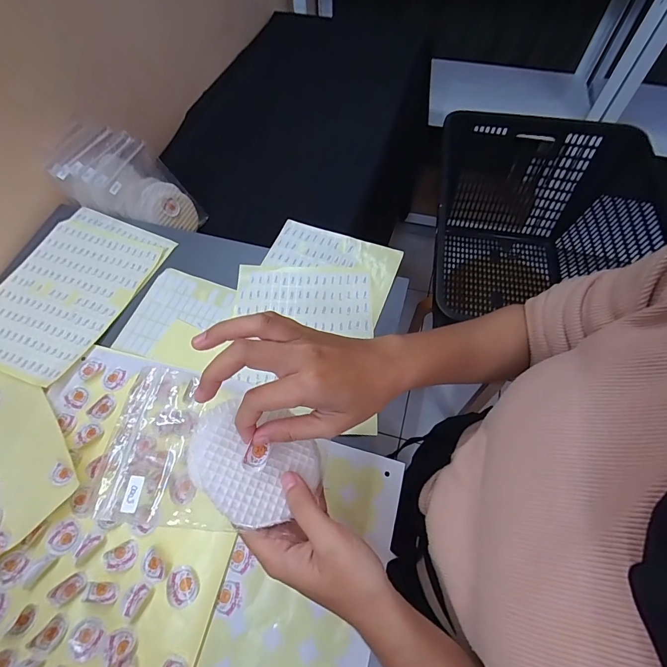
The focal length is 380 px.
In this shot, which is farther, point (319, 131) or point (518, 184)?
point (319, 131)

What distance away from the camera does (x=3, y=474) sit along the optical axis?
1.202 ft

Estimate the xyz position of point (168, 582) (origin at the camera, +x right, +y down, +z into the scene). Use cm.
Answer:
(-13.7, 20.8, 31.9)

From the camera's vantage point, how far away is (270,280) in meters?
0.47

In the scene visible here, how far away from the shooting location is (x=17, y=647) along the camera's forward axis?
0.30m

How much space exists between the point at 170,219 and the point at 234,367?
0.43 meters

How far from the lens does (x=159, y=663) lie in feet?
0.97

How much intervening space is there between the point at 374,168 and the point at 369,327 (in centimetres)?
127.1

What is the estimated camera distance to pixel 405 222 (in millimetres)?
1650

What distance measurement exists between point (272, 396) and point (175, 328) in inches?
10.34

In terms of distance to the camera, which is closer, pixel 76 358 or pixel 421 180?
pixel 76 358

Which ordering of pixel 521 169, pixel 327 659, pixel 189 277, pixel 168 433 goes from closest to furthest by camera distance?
pixel 168 433, pixel 327 659, pixel 189 277, pixel 521 169

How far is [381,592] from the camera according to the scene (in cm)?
22.8

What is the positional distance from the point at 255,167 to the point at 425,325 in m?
1.09

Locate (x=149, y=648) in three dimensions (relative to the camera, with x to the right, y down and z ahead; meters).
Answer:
(-0.146, 0.249, 0.302)

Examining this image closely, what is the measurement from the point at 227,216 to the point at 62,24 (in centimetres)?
101.9

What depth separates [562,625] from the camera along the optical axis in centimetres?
18.6

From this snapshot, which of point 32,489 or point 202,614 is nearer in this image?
point 202,614

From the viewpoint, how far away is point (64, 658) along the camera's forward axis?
0.993 feet

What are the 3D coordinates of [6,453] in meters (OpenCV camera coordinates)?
(-0.322, 0.118, 0.377)

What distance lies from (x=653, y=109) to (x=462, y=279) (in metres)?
0.81

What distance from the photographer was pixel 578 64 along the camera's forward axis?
130.5 centimetres

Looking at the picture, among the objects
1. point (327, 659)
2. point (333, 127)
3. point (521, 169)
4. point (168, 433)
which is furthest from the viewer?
point (333, 127)
